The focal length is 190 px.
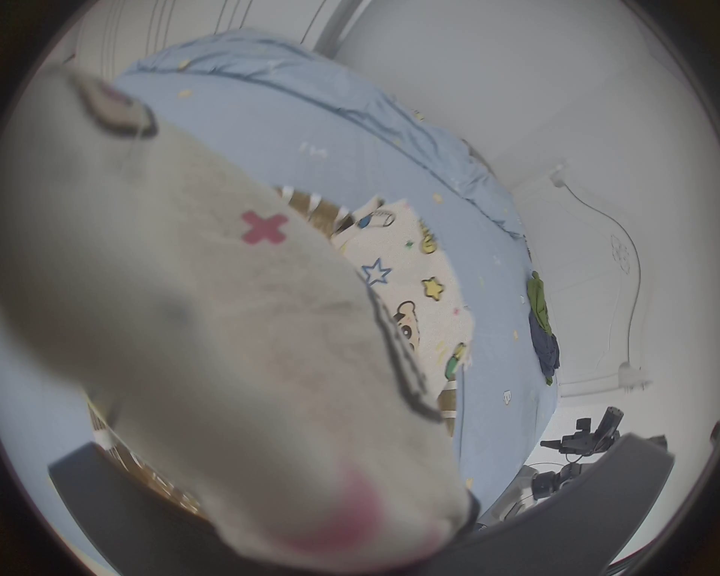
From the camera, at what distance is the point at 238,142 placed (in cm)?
21.5

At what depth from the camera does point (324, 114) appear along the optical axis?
0.35 m

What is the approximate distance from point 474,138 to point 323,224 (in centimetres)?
188.4

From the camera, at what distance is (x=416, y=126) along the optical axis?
451 millimetres

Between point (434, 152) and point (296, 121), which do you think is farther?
point (434, 152)

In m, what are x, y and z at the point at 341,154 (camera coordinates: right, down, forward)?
(-0.033, -0.250, 0.320)

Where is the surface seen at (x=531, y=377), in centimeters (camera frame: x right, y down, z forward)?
(57.9, 30.2, 48.6)

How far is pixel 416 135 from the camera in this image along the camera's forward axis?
1.497 feet

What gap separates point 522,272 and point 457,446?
0.83m

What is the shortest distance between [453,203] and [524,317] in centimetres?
49.1

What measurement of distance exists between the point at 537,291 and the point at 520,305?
21.6cm

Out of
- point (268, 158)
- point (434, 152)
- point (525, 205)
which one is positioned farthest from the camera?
point (525, 205)

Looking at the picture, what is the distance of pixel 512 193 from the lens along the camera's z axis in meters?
1.15

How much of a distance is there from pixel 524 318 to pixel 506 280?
0.547ft

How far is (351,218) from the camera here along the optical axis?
17.1 centimetres

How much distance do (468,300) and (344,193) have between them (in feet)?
1.04

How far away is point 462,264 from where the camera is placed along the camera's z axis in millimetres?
407

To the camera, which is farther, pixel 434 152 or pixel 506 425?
pixel 434 152

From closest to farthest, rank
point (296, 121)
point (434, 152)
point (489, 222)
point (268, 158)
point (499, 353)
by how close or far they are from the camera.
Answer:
1. point (268, 158)
2. point (296, 121)
3. point (499, 353)
4. point (434, 152)
5. point (489, 222)

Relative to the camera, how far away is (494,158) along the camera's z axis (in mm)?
1370

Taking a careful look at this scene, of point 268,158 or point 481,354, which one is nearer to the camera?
point 268,158

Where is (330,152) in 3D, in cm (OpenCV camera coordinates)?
(-5.2, -24.6, 30.7)

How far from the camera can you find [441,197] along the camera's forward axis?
480mm
